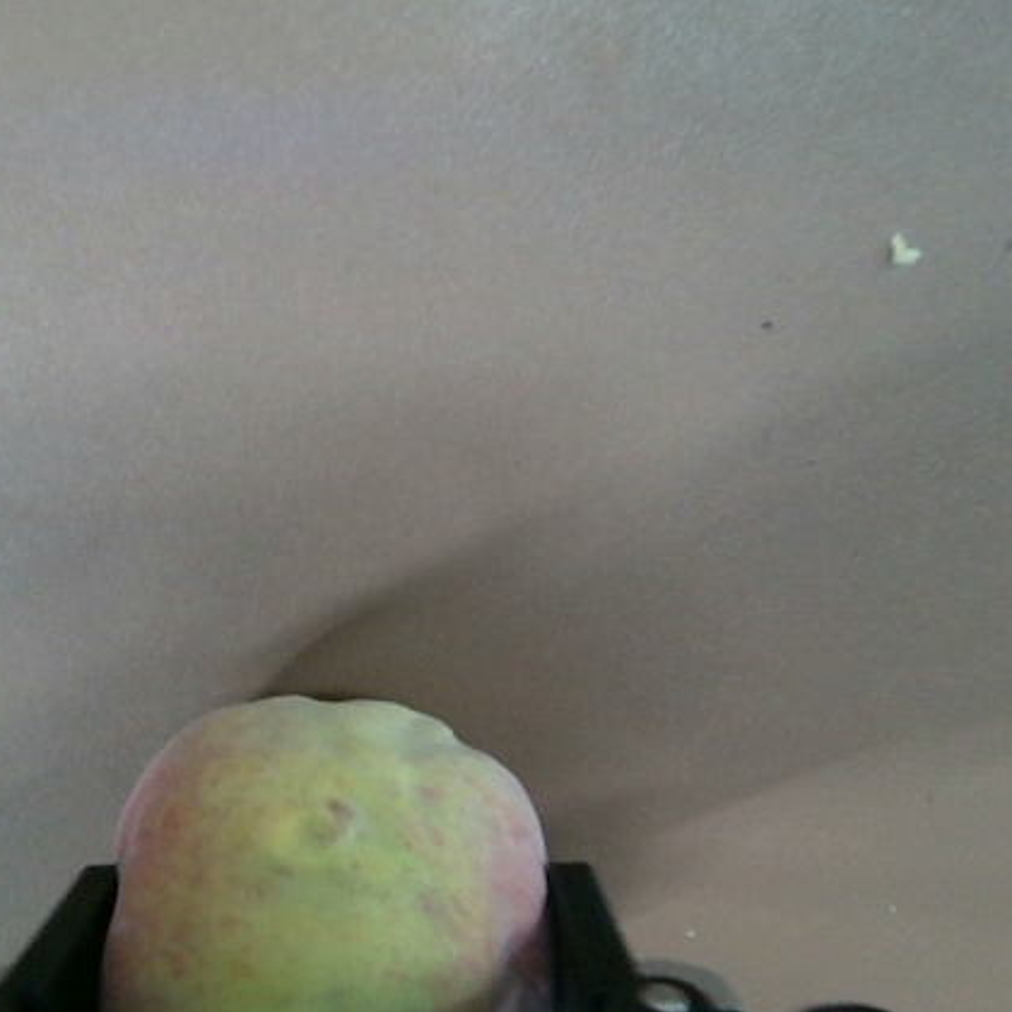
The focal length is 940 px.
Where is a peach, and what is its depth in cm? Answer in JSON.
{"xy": [328, 943], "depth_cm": 12.0}
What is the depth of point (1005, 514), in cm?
16.1
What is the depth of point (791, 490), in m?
0.161
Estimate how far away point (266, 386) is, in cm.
15.9
